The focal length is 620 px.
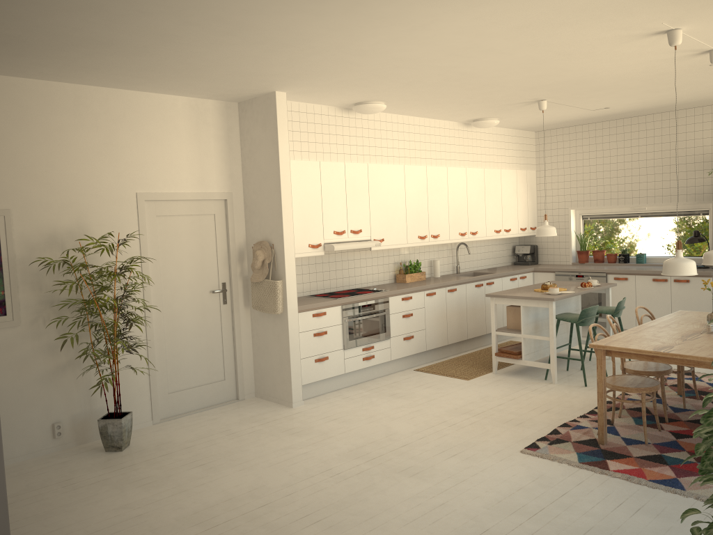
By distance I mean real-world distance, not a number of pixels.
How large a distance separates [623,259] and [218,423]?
5.86 meters

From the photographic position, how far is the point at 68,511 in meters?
3.81

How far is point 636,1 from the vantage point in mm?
3599

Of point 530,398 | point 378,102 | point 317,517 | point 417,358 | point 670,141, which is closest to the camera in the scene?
point 317,517

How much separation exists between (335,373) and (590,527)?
10.6ft

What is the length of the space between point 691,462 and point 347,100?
4.25 meters

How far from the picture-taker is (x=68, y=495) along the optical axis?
4.04m

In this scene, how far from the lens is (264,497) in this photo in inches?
153

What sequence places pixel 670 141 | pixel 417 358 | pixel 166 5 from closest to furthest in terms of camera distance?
pixel 166 5 → pixel 417 358 → pixel 670 141

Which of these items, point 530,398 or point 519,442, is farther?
point 530,398

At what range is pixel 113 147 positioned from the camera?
5.15 m

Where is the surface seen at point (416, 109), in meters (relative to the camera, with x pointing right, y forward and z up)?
(0.66, 6.83, 1.69)

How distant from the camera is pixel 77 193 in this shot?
4.96 m

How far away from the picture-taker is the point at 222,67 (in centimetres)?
465

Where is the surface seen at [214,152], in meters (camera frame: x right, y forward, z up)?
(-1.34, 5.82, 1.04)

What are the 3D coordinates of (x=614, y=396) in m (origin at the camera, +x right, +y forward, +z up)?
(2.00, 4.79, -1.03)

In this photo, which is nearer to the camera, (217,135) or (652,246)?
(217,135)

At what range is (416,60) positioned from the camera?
4694mm

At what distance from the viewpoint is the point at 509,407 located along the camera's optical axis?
5.44 m

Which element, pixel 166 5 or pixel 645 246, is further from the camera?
pixel 645 246

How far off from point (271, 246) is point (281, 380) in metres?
1.27

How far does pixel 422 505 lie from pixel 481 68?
3.39 metres

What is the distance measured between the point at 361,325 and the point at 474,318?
2.00 m
